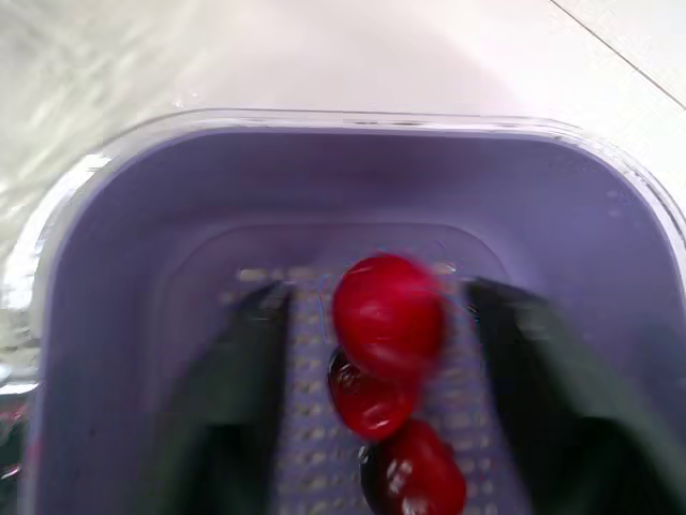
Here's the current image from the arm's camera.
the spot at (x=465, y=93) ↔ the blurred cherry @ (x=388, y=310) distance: 0.14 m
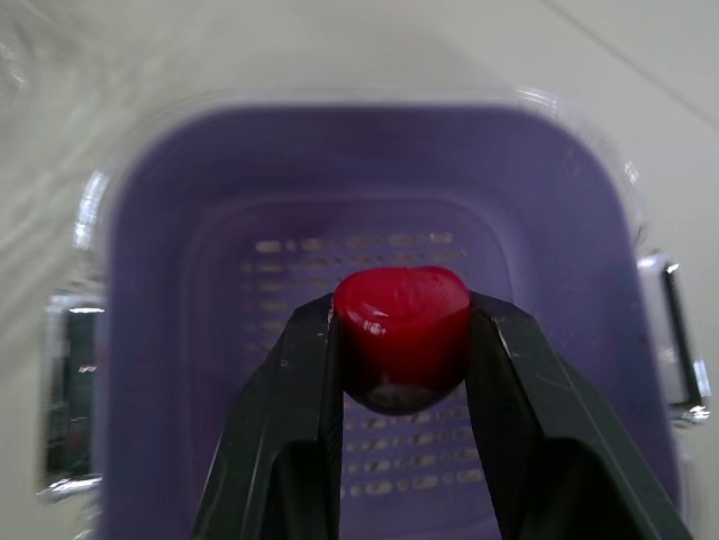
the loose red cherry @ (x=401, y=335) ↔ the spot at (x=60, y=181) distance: 0.18 m
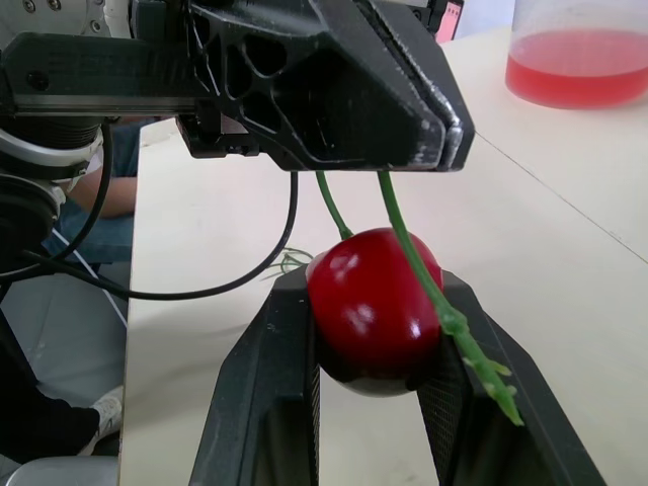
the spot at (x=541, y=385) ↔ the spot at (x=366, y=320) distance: 0.03 m
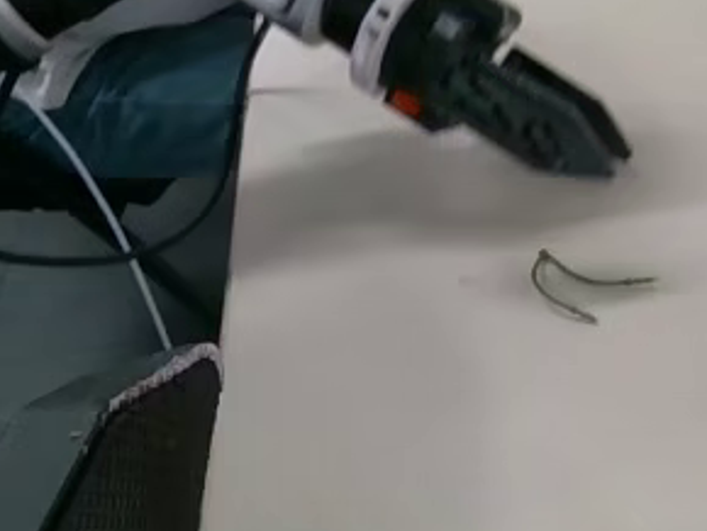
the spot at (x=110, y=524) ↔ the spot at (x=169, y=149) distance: 0.94 m
